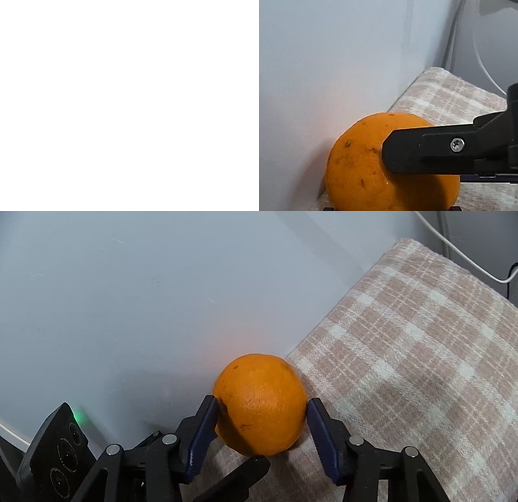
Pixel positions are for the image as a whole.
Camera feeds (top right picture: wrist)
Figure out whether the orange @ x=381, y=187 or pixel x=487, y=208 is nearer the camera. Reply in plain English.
Going with the orange @ x=381, y=187.
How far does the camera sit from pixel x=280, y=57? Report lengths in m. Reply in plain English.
Depth: 0.083 meters.
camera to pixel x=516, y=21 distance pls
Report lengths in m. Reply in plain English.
0.373 meters from the camera.
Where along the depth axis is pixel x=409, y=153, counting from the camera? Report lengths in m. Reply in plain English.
The depth is 0.099 meters.
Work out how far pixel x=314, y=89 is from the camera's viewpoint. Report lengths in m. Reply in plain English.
Roughly 0.110 meters from the viewpoint.
